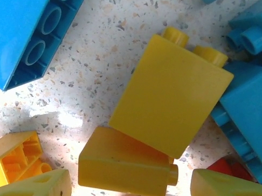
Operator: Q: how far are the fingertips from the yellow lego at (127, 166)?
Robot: About 1.2 centimetres.
